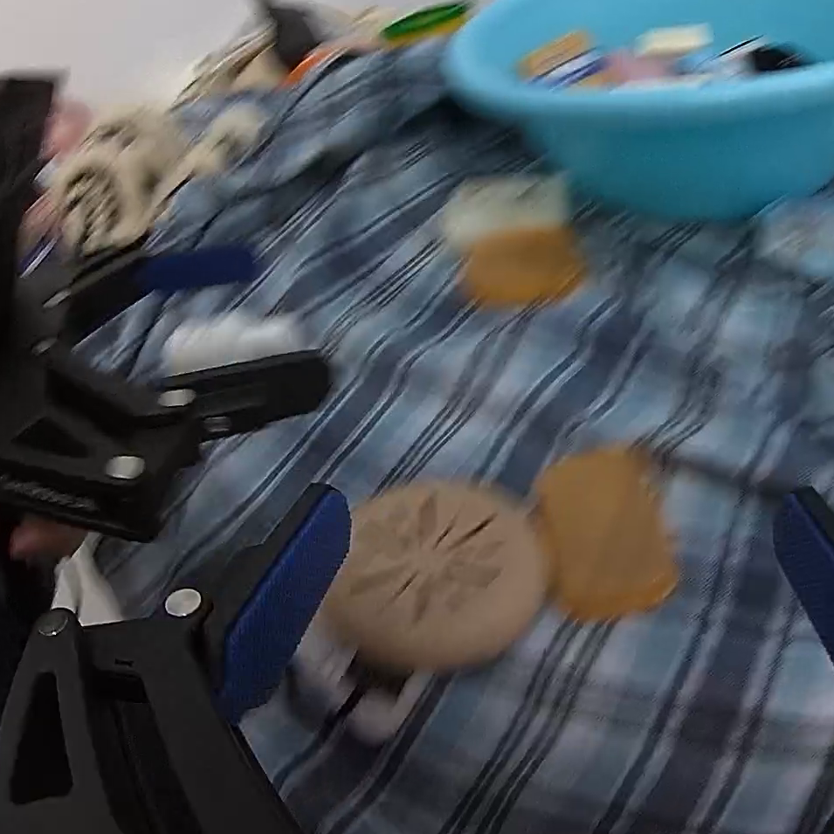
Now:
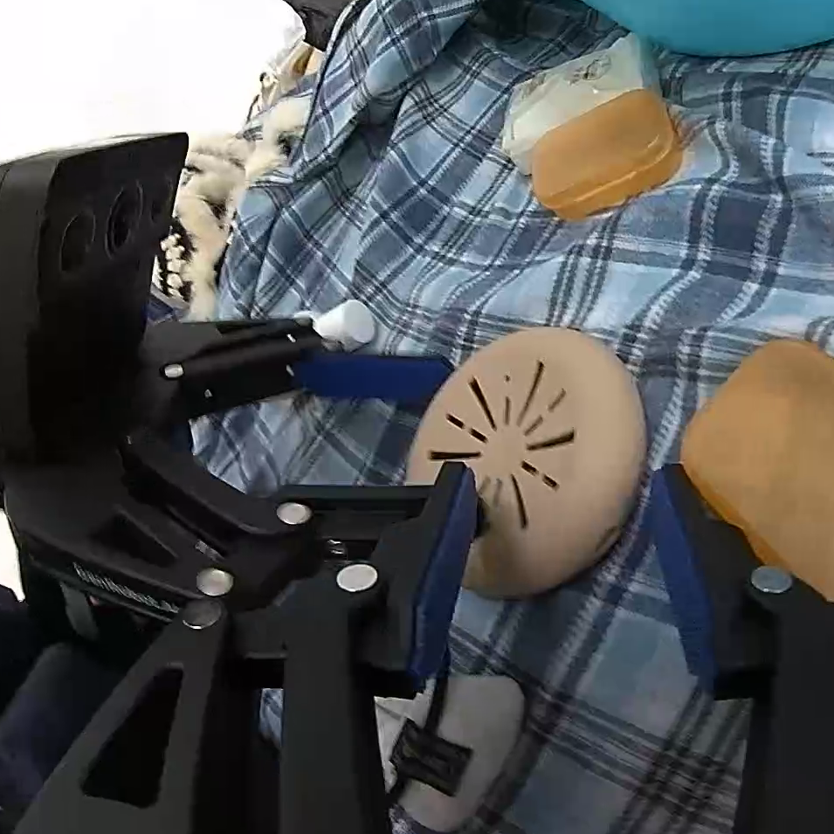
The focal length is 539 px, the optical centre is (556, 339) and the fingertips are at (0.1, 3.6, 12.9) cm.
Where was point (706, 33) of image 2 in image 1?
[622, 194]
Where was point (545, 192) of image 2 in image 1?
[472, 278]
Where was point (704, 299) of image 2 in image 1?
[577, 393]
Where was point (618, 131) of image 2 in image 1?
[539, 251]
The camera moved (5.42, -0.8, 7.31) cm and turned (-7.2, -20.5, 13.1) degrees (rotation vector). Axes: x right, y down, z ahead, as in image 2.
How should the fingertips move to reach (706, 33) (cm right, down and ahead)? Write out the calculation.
Same point in image 1: (622, 194)
Lens distortion: too large to triangulate
Depth ≈ 20.8 cm
Right of the camera ≈ 6.7 cm
Down from the camera ≈ -13.8 cm
Offset = (right, down, depth) - fingertips = (6.7, -13.8, 20.8) - (0.1, 3.6, 12.9) = (6.6, -17.4, 7.9) cm
Would closing now pinch that exact spot? no
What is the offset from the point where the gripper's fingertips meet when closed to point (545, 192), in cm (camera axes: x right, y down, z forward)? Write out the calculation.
Same point in image 1: (472, 278)
Lens distortion: small
With the camera's turn undone = (472, 278) rotated by (7.2, 20.5, -13.1) degrees = (646, 206)
Disparity in x = 646 - 545 = 101 px
Pixels from centre = 646 - 556 = 90 px
Depth = (focal length × move right - pixels from centre × move ahead) / disparity = (539 × 5.42 - 90 × 7.31) / 101 = (2921.38 - 657.9) / 101 = 2263.48 / 101 = 22.4 cm
Right of the camera ≈ -0.5 cm
Down from the camera ≈ -6.3 cm
Offset = (right, down, depth) - fingertips = (-0.5, -6.3, 22.4) - (0.1, 3.6, 12.9) = (-0.6, -9.9, 9.5) cm
Would closing now pinch that exact spot? no
